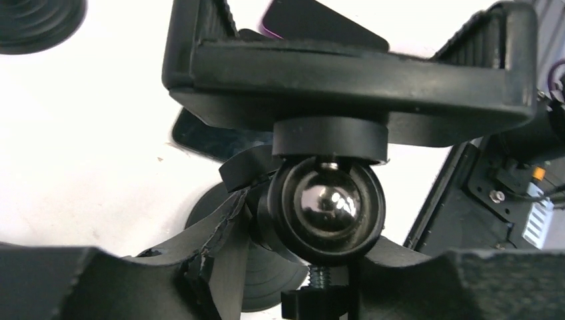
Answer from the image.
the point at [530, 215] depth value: 32.5 centimetres
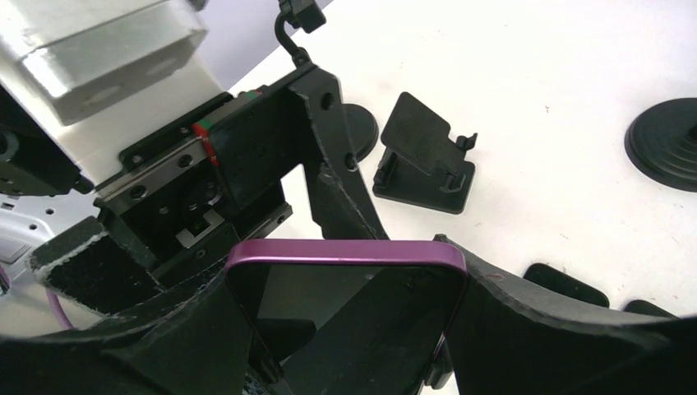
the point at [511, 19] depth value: 54.7 centimetres
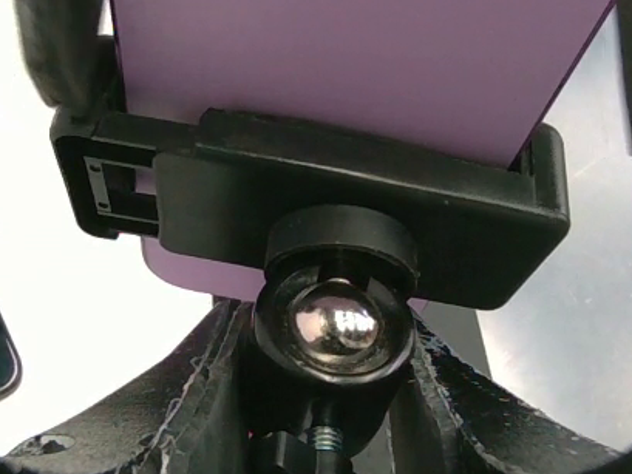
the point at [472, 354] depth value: 36.5 centimetres
